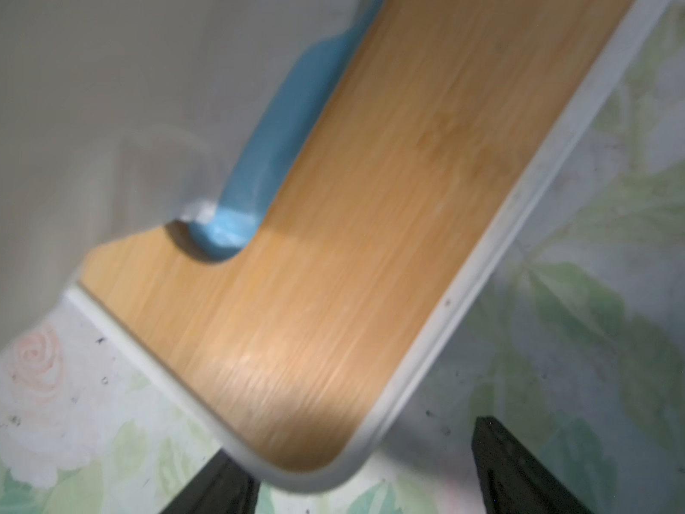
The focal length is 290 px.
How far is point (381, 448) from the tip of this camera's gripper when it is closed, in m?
0.03

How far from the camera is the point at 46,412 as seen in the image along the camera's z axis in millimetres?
169

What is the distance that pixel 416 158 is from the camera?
0.231ft

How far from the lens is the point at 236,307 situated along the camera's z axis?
0.254 feet

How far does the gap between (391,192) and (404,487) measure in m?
0.11

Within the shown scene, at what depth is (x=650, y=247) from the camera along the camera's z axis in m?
0.09

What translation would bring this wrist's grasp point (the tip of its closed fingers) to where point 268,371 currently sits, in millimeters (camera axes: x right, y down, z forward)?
(-25, -26, -20)

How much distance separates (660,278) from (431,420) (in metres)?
0.09

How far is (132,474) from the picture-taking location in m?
0.15

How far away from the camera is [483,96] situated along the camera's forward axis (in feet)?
0.22

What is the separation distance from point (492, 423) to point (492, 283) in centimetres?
4.5

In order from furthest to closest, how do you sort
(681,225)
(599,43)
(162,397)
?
(162,397) > (681,225) > (599,43)

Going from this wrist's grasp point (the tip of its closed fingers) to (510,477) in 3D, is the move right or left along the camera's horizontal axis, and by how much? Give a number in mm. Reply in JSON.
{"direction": "right", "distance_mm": 35}

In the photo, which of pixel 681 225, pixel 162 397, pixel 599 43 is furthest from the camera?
pixel 162 397

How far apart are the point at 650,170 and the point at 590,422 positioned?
0.281 feet

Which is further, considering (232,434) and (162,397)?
(162,397)

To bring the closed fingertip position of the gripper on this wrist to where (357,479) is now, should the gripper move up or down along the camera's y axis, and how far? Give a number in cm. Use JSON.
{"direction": "down", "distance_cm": 3.2}

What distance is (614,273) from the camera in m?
0.10

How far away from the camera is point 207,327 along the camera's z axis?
0.08 meters

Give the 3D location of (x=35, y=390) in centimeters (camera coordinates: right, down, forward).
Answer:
(-17.3, 7.0, 17.3)

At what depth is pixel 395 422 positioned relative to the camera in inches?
4.47

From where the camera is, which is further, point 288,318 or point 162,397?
point 162,397

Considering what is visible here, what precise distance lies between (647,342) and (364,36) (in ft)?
0.42

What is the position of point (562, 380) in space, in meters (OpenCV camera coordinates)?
(0.080, 0.042, 0.098)

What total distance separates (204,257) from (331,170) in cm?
4.1

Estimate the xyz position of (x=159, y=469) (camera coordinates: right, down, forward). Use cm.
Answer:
(-9.0, 9.8, 14.5)
